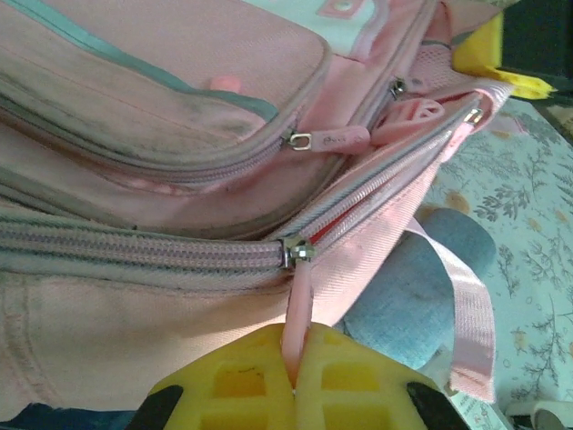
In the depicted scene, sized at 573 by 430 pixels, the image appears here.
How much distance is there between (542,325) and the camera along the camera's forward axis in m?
0.30

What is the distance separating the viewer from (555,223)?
1.284 feet

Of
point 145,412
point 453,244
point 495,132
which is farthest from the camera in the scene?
point 495,132

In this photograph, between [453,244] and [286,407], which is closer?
[286,407]

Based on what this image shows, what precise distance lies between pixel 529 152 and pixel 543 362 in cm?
27.8

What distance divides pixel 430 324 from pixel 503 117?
0.37m

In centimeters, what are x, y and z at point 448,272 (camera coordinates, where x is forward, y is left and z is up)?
(24.2, -11.2, -3.9)

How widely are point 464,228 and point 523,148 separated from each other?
25.2 centimetres

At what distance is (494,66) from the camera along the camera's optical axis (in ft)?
0.70

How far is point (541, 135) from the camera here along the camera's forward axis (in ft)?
1.59

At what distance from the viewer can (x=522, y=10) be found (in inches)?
8.21

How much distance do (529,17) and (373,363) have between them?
236mm

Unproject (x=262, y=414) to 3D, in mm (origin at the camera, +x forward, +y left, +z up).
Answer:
(57, 4, -33)

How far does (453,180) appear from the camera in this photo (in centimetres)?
35.8

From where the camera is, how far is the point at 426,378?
65 millimetres

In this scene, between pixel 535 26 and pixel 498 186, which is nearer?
pixel 535 26

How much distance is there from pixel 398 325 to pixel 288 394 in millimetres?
179

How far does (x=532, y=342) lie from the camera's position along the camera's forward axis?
0.29 metres

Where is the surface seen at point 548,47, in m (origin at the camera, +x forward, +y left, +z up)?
(0.200, -0.150, 0.096)

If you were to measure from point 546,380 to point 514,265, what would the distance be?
0.10m

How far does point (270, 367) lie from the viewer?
7.0 centimetres

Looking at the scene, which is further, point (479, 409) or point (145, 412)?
point (479, 409)

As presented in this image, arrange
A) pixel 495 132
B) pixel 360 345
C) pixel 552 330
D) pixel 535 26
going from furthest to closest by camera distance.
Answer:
pixel 495 132 → pixel 552 330 → pixel 535 26 → pixel 360 345
